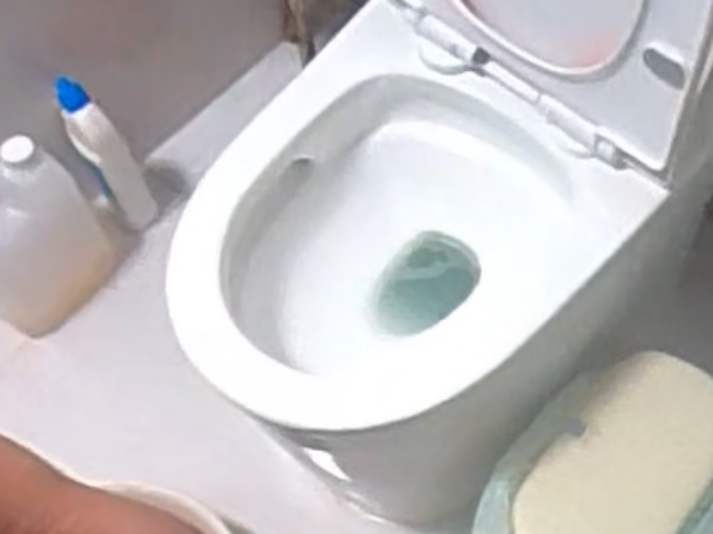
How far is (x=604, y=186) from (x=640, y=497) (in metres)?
0.299

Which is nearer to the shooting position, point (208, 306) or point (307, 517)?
point (208, 306)

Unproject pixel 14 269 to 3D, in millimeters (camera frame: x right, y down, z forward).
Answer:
(-399, 3, 1490)

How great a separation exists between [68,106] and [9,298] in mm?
244

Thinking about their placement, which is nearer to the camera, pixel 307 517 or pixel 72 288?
pixel 307 517

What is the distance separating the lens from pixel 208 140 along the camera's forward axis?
171.2 centimetres

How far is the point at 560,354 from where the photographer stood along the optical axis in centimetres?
117.6

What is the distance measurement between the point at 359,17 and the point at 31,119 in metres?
0.524

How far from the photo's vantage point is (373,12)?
123.4cm

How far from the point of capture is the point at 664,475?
1131 mm

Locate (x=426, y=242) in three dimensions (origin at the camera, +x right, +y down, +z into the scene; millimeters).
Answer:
(75, -26, 1285)

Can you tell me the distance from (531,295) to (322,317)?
20.7 centimetres

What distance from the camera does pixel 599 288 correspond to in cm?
116.5

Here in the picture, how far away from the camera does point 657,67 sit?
0.980 m

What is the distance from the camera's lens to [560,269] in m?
1.160

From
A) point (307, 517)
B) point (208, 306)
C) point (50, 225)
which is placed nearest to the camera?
point (208, 306)

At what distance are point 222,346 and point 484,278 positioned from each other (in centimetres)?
30.6

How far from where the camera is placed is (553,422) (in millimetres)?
1184

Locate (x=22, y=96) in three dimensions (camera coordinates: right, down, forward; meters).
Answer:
(-0.400, -0.208, 1.531)

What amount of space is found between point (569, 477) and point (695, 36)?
1.476 feet

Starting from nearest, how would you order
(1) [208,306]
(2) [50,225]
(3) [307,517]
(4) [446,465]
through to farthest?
(1) [208,306] → (4) [446,465] → (3) [307,517] → (2) [50,225]

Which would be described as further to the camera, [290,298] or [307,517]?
[307,517]

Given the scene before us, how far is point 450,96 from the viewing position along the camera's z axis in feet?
3.962
